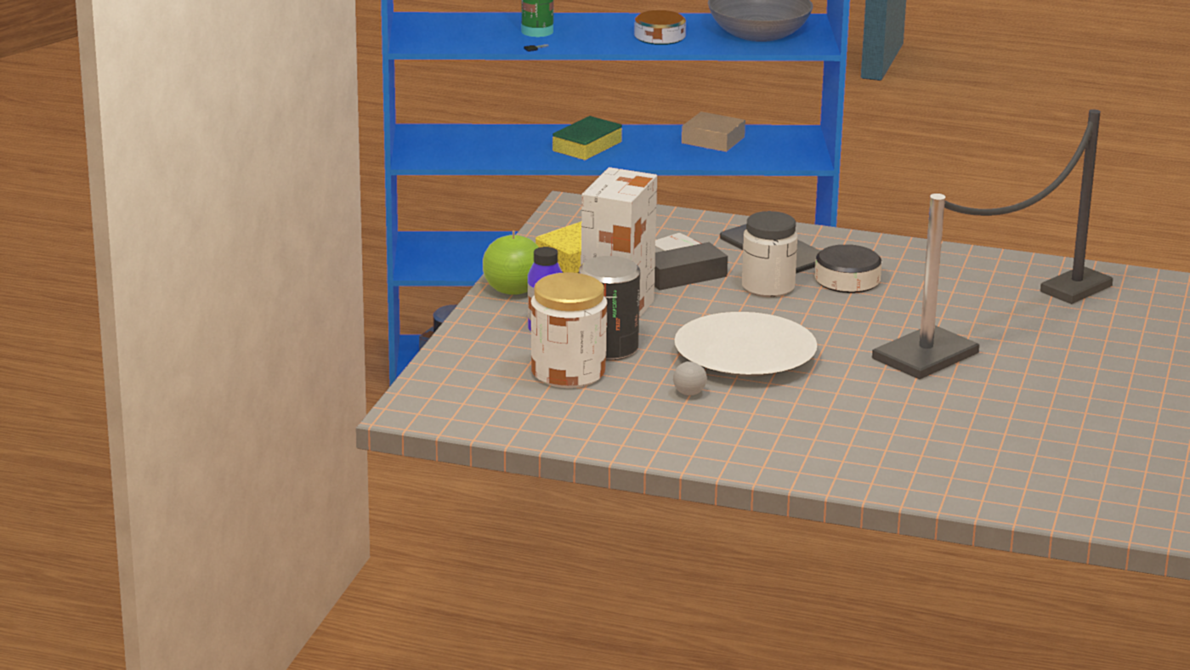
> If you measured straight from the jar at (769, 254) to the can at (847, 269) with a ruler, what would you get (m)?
0.11
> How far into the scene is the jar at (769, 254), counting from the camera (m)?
3.29
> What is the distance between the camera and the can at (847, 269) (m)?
3.32
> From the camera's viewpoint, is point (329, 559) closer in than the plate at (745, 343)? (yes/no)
No
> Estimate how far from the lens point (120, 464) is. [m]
3.10
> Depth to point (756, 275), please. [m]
3.31
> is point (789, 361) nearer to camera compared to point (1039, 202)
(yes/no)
Yes
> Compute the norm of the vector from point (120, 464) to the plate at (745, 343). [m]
0.77
